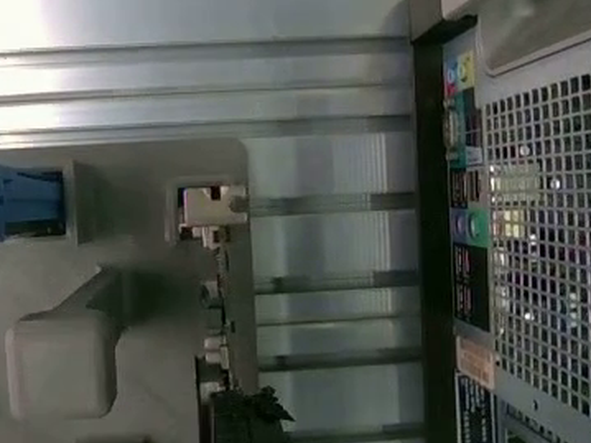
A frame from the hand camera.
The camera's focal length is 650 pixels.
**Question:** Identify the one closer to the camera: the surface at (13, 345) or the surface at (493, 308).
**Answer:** the surface at (13, 345)

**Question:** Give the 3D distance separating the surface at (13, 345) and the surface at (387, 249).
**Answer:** 20.8 centimeters

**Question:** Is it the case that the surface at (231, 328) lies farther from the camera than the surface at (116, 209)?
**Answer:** no

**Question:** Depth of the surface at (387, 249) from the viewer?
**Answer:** 33.9 centimeters

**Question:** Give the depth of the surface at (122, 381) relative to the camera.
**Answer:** 31.6 centimeters

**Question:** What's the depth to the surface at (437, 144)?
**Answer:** 32.2 centimeters

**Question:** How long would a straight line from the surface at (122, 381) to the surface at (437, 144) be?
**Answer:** 19.3 centimeters

